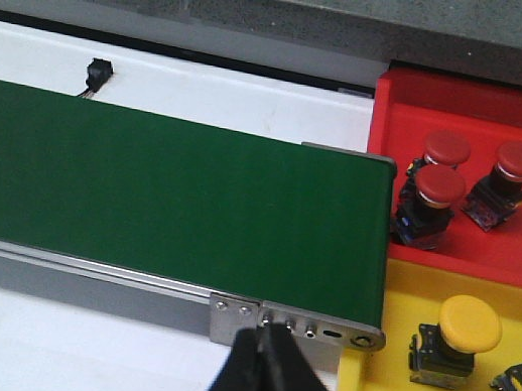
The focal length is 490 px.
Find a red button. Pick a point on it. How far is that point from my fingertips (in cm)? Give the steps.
Where the fingertips would meet: pixel (270, 366), depth ≈ 11.7 cm
Red button: pixel (447, 148), depth ≈ 39.9 cm
Forward = object depth − fingertip depth = 39.9 − 11.7 = 28.2 cm
Right of the fingertips ≈ 14.9 cm
Down from the fingertips ≈ -9.7 cm
Total distance = √(forward² + right² + down²) = √(28.2² + 14.9² + (-9.7)²) = 33.3 cm
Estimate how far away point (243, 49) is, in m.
0.561
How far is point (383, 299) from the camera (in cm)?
32.4
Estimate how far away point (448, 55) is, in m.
0.489
